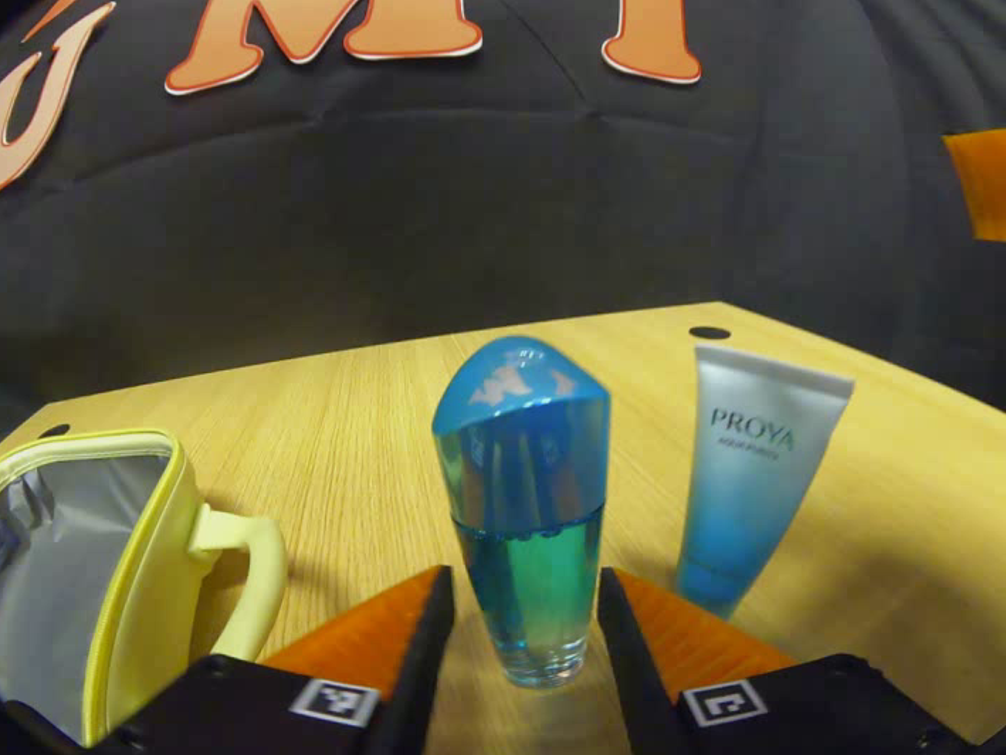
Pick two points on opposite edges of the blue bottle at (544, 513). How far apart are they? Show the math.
Real size: about 3.6 cm
Endpoints: (452, 510), (602, 516)
Size in pixels = sqrt((602 - 452)^2 + (516 - 510)^2) = 150 px
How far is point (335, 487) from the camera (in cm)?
26.9
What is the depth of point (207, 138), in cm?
32.4
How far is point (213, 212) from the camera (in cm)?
37.3
